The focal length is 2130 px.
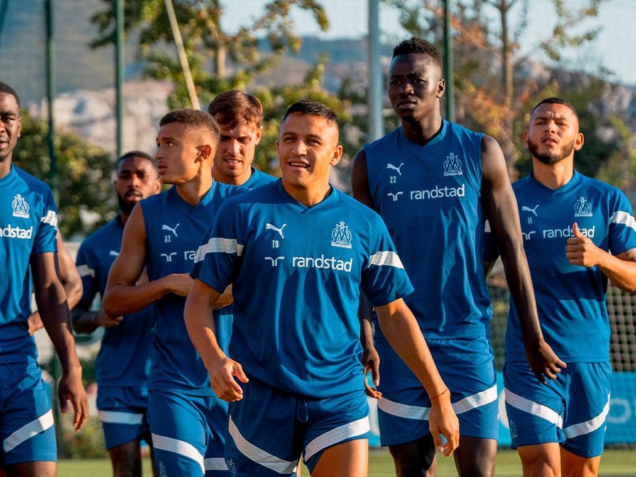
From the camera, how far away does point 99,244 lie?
14627 millimetres

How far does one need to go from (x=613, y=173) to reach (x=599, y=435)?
30.2m

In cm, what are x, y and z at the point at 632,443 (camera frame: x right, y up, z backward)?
(353, -230, -2393)

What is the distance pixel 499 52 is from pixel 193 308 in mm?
31474

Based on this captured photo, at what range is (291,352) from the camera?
29.4 feet

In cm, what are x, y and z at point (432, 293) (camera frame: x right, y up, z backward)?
(58, -28, -1077)

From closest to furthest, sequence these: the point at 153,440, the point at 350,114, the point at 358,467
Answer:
the point at 358,467, the point at 153,440, the point at 350,114

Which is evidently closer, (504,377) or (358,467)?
(358,467)

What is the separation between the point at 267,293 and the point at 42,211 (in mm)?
2302

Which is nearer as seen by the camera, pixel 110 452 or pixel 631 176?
pixel 110 452

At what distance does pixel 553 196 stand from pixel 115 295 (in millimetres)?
3076

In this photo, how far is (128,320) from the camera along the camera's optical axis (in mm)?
14006

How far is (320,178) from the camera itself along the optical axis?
9253 millimetres

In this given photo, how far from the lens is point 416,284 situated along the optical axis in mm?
10817

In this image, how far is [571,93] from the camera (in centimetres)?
4213

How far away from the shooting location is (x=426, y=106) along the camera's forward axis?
10982mm

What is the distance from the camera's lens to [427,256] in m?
10.8

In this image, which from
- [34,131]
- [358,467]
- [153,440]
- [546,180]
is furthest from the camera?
[34,131]

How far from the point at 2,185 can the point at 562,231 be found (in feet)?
11.6

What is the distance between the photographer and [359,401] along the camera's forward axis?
9.13m

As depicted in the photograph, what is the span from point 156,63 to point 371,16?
6046 millimetres

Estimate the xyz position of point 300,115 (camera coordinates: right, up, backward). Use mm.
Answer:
(-75, 534, -9245)

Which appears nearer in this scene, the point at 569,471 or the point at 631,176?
the point at 569,471
